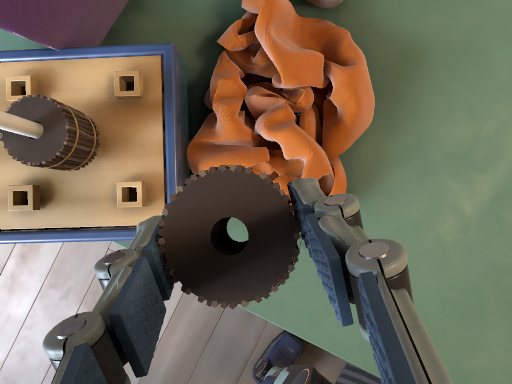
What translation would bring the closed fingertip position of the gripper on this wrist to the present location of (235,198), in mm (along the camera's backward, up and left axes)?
(9, 18, -1)

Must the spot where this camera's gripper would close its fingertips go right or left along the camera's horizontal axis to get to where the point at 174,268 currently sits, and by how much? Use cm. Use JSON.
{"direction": "left", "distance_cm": 2.3}

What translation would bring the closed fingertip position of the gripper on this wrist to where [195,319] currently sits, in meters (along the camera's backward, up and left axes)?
(-1.139, -0.386, 0.184)

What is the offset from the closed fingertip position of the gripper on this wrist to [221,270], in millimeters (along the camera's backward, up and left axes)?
(9, -10, 4)

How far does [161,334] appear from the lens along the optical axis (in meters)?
1.311

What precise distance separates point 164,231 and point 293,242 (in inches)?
1.99

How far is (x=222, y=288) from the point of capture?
159 mm

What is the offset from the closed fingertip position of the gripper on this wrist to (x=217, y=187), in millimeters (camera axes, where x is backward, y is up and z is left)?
(8, 22, 6)

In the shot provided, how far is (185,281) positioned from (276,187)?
51 millimetres

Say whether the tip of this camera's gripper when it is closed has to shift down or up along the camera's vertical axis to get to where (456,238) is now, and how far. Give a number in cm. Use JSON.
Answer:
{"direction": "down", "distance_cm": 2.9}

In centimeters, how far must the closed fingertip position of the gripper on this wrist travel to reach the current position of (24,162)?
23.4

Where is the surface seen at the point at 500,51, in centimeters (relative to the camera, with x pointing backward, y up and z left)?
(-44.0, 15.1, -26.3)

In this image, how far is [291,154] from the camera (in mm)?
382

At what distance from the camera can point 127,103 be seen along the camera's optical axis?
0.396m

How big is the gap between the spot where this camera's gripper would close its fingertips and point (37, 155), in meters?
0.227

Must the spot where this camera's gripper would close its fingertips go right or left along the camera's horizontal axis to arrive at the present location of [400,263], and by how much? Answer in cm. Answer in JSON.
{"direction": "right", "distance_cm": 4.6}

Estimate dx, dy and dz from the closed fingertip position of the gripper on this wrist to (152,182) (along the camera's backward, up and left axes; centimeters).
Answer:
(-22.5, 3.0, 9.0)

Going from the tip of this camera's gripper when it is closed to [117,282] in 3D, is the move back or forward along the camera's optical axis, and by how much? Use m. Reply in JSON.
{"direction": "back", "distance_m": 0.035}

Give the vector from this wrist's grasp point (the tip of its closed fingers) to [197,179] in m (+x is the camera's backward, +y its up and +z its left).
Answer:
(0.008, 0.025, 0.014)

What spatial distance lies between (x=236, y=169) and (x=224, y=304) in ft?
0.173
